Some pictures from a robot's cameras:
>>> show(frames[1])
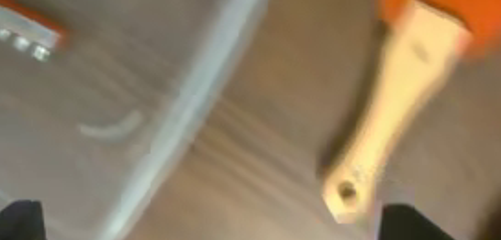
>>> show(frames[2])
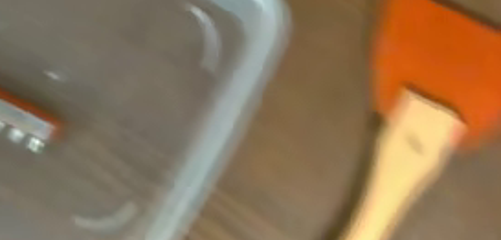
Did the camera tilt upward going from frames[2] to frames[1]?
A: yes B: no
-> B: no
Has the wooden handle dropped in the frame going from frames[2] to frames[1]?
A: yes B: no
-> B: no
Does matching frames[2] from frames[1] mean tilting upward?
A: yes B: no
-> A: yes
